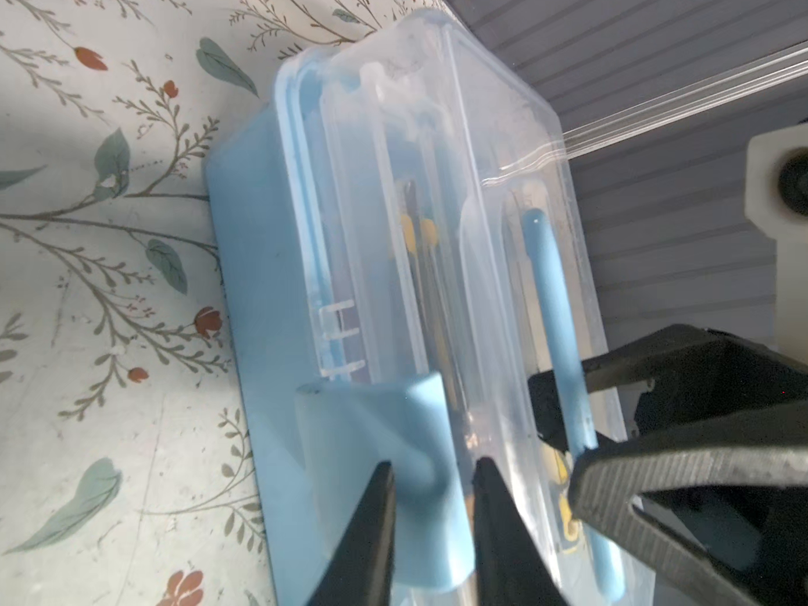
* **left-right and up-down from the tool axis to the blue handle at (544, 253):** Right: 3.5 cm and up: 3.6 cm.
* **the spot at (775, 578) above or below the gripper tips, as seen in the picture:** Below.
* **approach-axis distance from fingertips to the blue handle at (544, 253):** 4.5 cm.
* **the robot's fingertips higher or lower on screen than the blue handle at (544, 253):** Lower.
